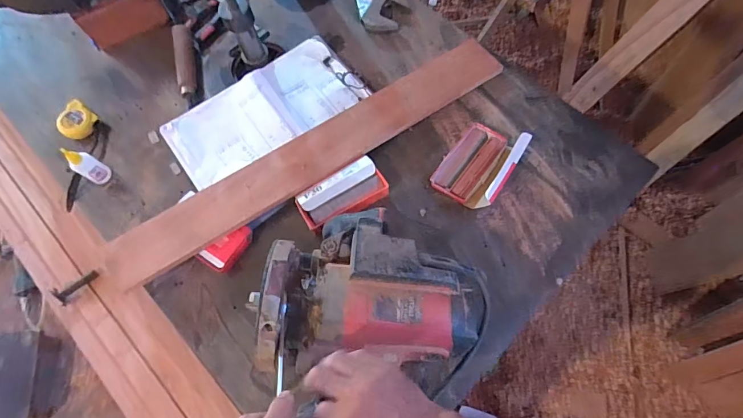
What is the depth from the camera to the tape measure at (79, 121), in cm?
72.7
